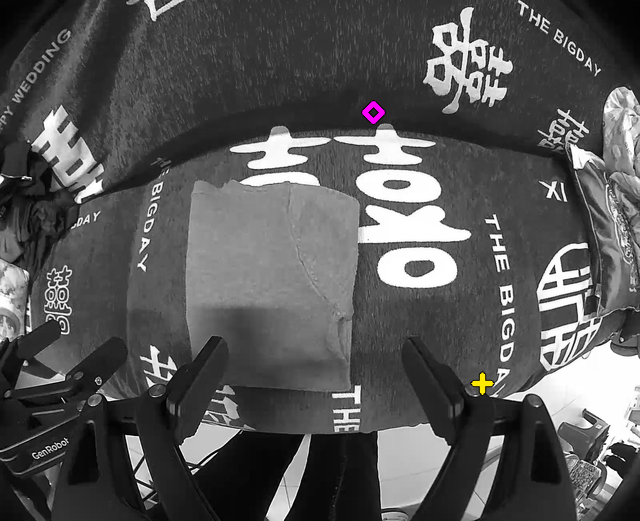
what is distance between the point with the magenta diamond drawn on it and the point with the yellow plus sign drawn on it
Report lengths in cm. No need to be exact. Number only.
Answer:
49
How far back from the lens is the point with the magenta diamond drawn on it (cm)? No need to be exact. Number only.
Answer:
35
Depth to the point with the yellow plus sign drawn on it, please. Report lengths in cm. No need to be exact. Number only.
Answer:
31
